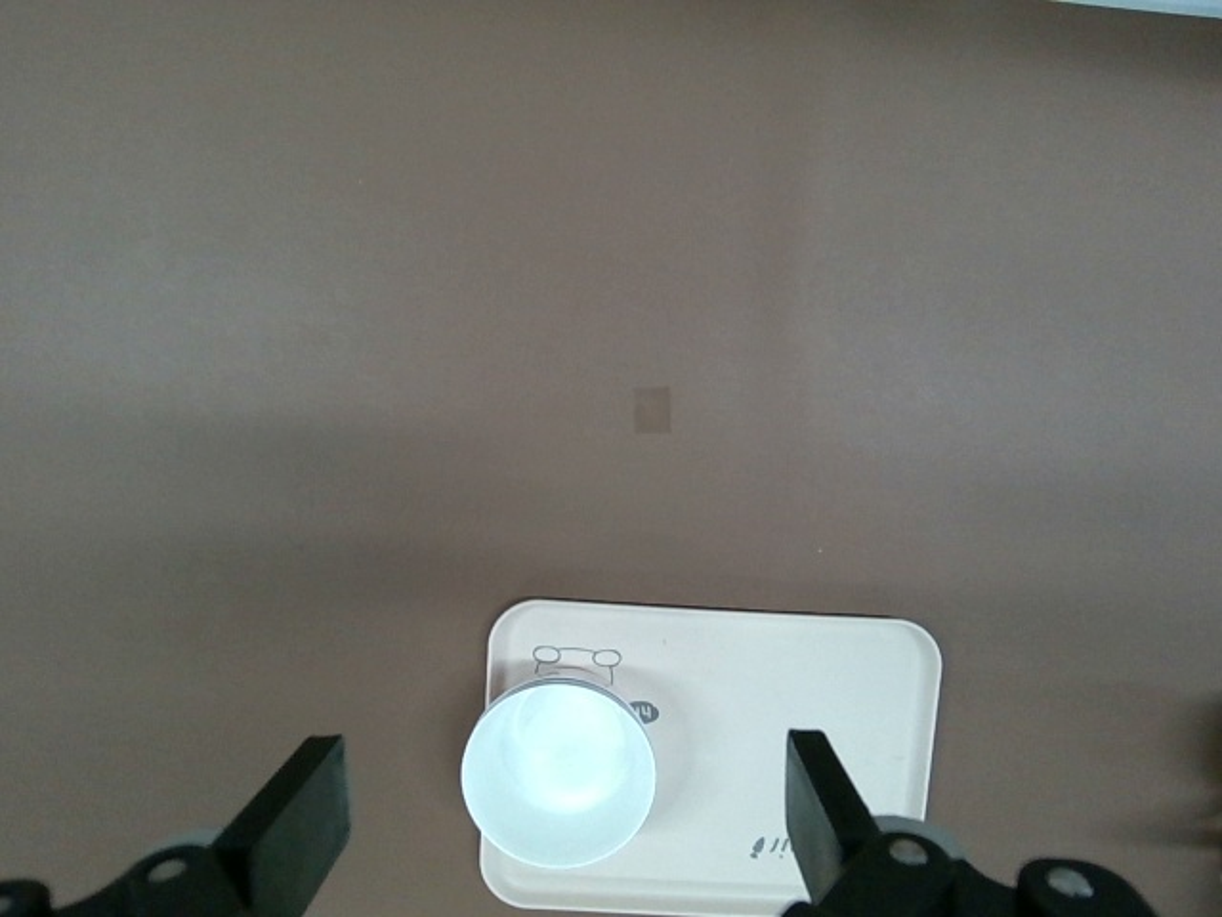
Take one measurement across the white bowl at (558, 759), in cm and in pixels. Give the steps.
Real size ≈ 11.7 cm
Edges: (463, 772), (655, 772)
Size in the image = 655 − 463 = 192 px
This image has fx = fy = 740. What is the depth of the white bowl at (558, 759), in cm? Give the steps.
Depth = focal length × real size / size in the image = 740 × 11.7 / 192 = 45.1 cm
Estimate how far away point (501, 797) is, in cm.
47.0
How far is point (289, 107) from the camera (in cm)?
46.3
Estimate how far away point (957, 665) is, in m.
0.51
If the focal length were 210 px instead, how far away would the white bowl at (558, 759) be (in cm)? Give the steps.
Depth = focal length × real size / size in the image = 210 × 11.7 / 192 = 12.8 cm
